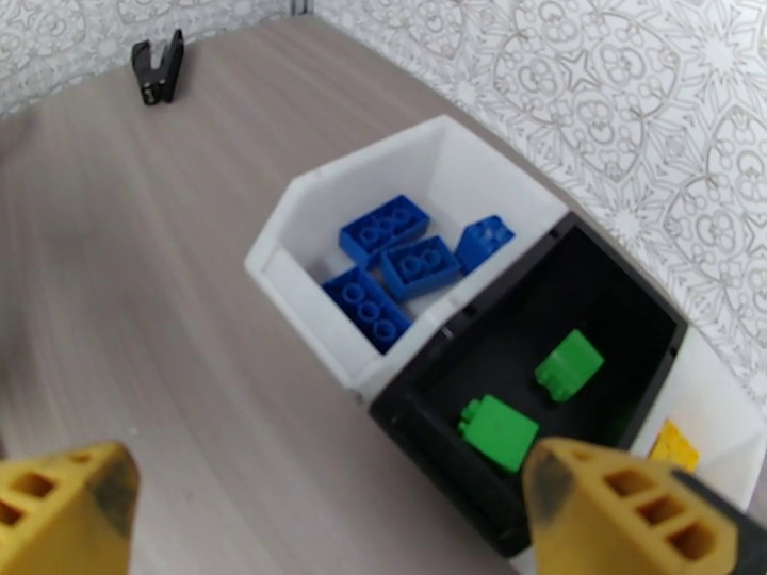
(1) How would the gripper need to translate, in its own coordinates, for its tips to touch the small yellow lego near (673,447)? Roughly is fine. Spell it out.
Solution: Two hundred forty-six millimetres right; one hundred forty-four millimetres down; seventy-six millimetres forward
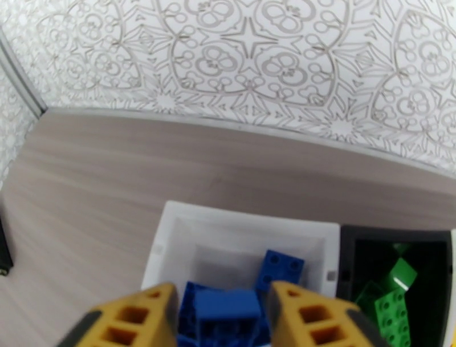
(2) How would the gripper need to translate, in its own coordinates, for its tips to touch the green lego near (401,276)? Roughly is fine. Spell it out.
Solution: One hundred fifty-eight millimetres right; sixty-seven millimetres down; thirty-five millimetres forward
